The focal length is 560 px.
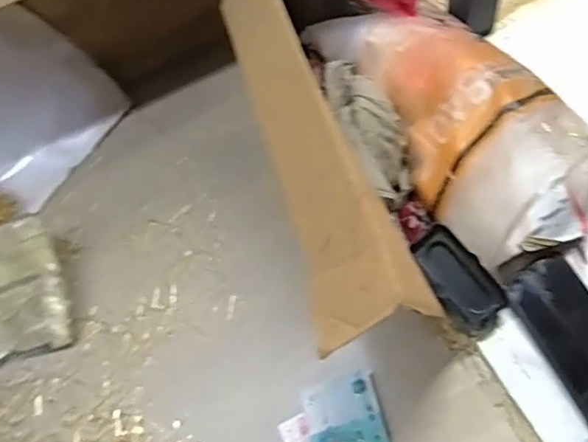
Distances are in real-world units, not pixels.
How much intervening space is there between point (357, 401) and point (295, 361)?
0.284 ft

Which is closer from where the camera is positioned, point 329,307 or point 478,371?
point 329,307

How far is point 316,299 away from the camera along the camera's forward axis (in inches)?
16.24

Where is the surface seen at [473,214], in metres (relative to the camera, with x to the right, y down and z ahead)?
(0.179, -0.006, 0.539)

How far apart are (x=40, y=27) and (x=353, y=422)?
1.841 feet

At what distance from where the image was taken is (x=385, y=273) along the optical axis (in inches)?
13.83

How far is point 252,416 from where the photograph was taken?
597 millimetres

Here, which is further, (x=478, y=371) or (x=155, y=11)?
(x=155, y=11)

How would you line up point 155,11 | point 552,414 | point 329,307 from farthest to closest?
1. point 155,11
2. point 552,414
3. point 329,307

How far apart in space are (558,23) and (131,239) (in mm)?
620

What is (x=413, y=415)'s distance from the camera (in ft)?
1.843

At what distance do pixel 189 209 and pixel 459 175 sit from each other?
0.323 meters

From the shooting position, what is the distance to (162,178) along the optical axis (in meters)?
0.723

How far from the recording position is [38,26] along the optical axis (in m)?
0.693

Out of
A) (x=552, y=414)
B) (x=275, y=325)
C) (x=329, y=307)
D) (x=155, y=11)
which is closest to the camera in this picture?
(x=329, y=307)

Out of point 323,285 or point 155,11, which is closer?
point 323,285

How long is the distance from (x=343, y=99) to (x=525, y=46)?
285 mm

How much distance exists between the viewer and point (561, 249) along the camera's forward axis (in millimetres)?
576

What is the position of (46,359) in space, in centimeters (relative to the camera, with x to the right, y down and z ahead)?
(-25.1, 14.1, 66.4)

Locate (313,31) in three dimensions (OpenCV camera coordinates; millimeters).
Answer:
(25, -229, 663)

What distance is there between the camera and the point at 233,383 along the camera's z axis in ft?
2.004

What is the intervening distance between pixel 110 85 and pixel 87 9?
0.333 feet

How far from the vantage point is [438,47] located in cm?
56.6
